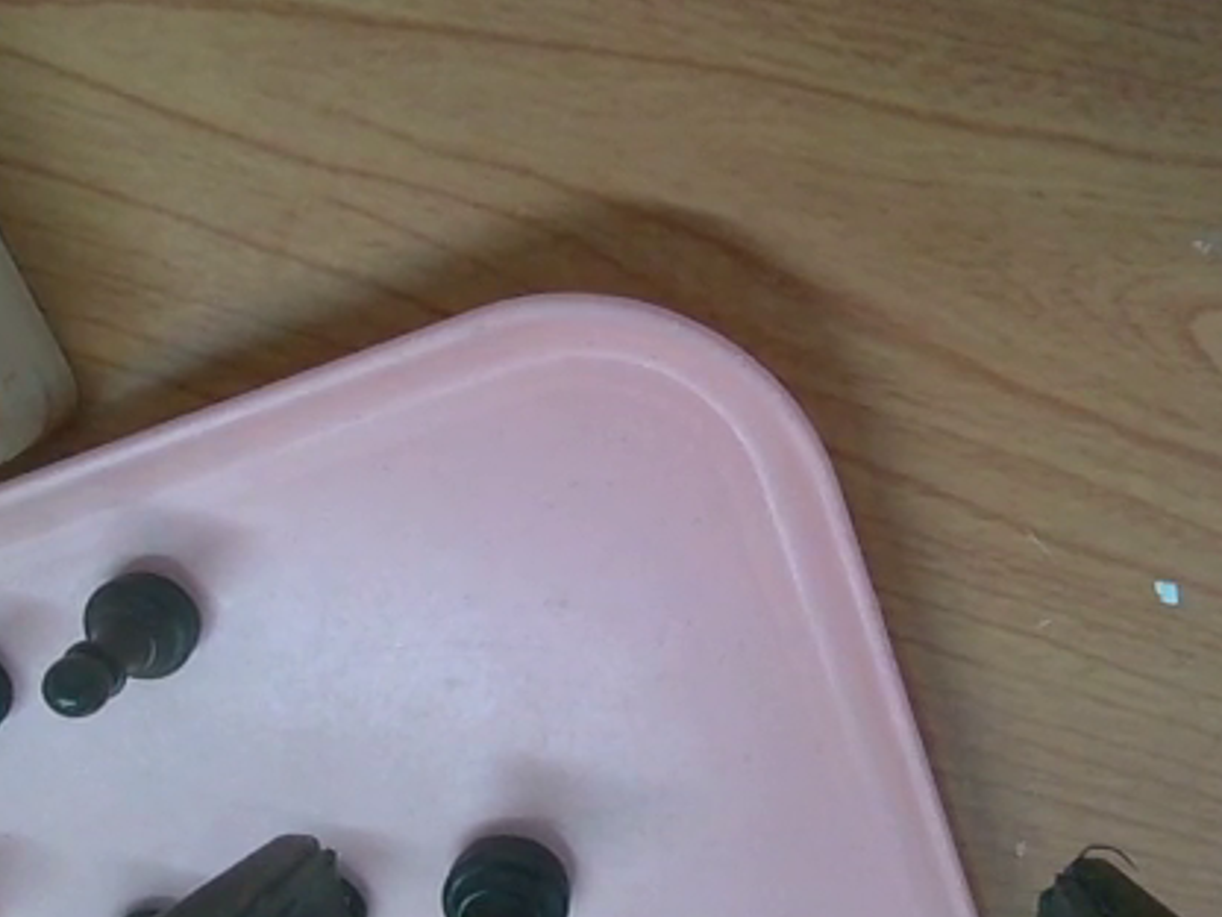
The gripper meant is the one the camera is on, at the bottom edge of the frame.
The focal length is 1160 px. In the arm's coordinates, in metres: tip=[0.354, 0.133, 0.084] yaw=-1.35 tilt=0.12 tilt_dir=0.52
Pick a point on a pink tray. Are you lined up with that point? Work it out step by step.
Pink tray: at (524, 568)
Where the gripper would land: (720, 585)
Gap right in the image ≈ -0.027 m
Gap up in the image ≈ 0.002 m
Image right, in the arm's axes = (cos(yaw), sin(yaw)) = (cos(-1.35), sin(-1.35)) = (0.219, -0.976)
Image up, in the arm's axes = (-sin(yaw), cos(yaw)) = (0.976, 0.219)
Move = gap right * image right + gap up * image up = -0.027 * (0.219, -0.976) + 0.002 * (0.976, 0.219) = (-0.004, 0.027) m
Target = tip + move = (0.354, 0.133) + (-0.004, 0.027) = (0.350, 0.160) m
Distance to move = sqrt((-0.004)^2 + 0.027^2) = 0.027 m
Lined up (within 0.02 m)? 0.027 >= 0.02, so no
